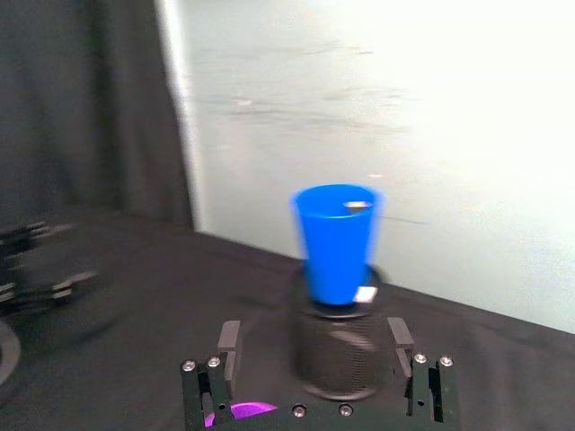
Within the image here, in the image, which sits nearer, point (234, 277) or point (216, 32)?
point (234, 277)

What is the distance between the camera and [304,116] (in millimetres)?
761

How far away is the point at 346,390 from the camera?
303 mm

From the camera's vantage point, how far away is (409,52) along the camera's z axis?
1.993 feet

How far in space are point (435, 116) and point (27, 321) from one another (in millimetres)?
685

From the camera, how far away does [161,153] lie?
2.940 ft

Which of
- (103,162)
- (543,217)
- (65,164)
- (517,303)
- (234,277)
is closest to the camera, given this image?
(234,277)

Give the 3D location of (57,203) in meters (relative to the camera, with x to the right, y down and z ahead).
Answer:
(-0.500, -0.028, 0.767)

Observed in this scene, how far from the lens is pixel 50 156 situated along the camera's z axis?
0.731 metres

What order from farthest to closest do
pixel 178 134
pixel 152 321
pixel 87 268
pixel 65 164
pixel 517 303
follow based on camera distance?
pixel 178 134
pixel 65 164
pixel 517 303
pixel 87 268
pixel 152 321

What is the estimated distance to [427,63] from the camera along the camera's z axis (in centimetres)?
60.0

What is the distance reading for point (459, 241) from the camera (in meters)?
0.689

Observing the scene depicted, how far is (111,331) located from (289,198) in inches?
21.15

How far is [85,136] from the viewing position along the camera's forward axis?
2.535ft

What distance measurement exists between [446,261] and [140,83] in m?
0.785

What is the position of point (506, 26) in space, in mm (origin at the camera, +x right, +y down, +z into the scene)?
(330, -285, 527)

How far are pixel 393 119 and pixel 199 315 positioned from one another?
19.36 inches

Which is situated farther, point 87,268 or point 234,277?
point 87,268

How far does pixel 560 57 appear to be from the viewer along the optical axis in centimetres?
51.0

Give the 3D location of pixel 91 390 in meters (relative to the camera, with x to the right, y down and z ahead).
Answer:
(-0.185, 0.165, 0.332)

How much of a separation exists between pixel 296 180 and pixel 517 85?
45.7 centimetres

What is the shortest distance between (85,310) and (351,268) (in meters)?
0.362

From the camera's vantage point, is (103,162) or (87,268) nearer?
(87,268)
